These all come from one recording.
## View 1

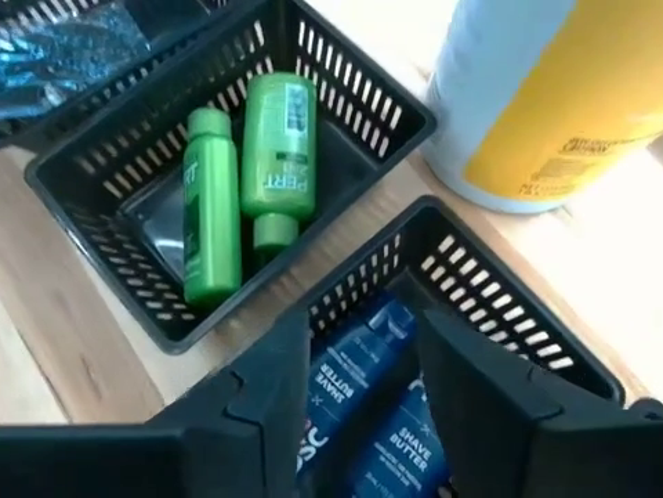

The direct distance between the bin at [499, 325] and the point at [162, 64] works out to 199 millimetres.
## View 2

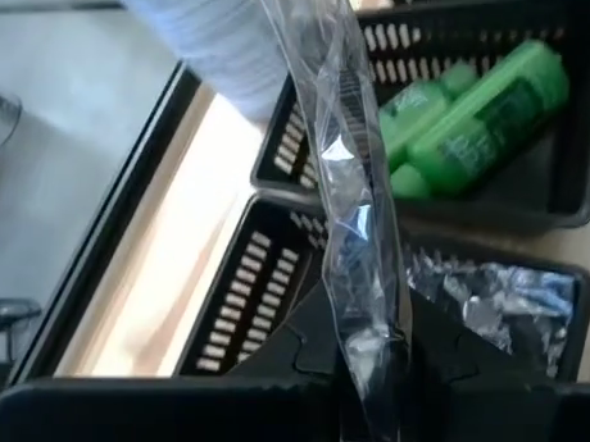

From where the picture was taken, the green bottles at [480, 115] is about 192 millimetres away.
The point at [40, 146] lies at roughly 2303 millimetres from the camera.
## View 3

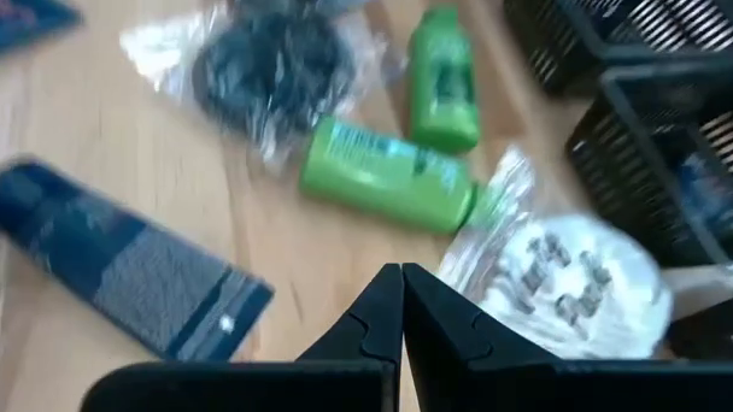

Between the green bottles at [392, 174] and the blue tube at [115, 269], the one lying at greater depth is the green bottles.
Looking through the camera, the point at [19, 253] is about 151 millimetres away.
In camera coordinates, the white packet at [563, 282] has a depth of 177 millimetres.
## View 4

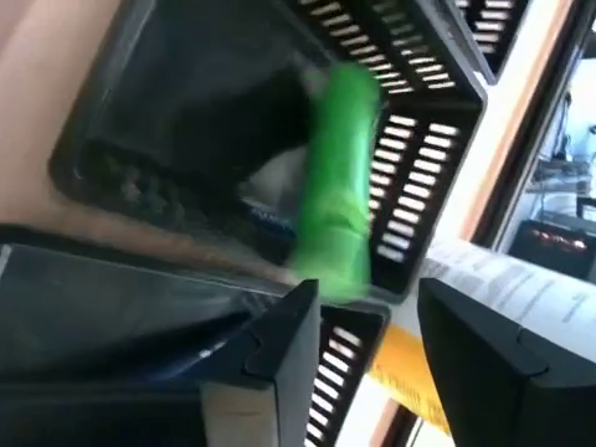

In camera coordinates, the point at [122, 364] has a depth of 167 millimetres.
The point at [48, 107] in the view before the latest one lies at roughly 178 millimetres from the camera.
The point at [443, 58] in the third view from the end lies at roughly 229 millimetres from the camera.
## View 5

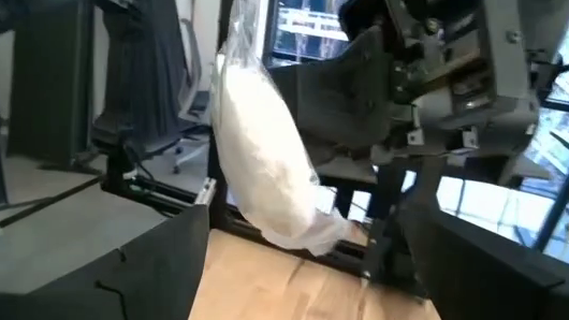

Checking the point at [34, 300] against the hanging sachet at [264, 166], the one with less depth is the point at [34, 300].
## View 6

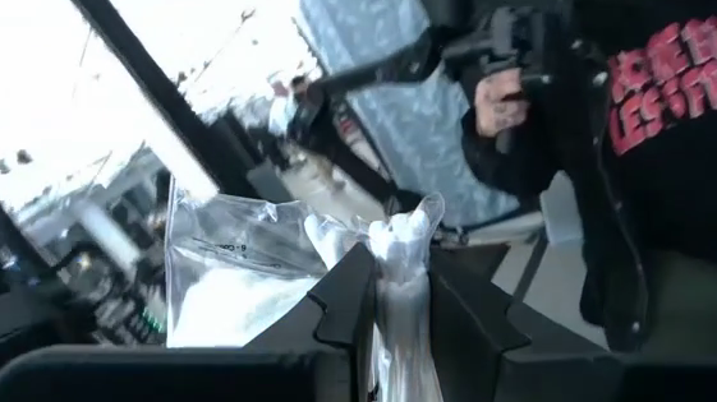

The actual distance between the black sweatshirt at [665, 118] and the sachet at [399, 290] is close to 472 millimetres.
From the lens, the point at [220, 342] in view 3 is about 150 millimetres away.
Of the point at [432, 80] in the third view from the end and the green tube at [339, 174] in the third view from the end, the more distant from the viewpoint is the point at [432, 80] in the third view from the end.
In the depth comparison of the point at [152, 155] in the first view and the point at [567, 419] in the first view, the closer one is the point at [567, 419] in the first view.
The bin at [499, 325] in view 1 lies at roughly 203 millimetres from the camera.
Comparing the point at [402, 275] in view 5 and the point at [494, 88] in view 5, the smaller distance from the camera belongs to the point at [494, 88] in view 5.
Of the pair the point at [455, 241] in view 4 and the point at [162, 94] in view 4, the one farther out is the point at [455, 241] in view 4.
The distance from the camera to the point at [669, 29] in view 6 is 404 millimetres.
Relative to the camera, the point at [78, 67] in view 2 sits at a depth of 2435 millimetres.
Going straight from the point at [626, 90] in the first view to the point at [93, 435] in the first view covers 168 millimetres.
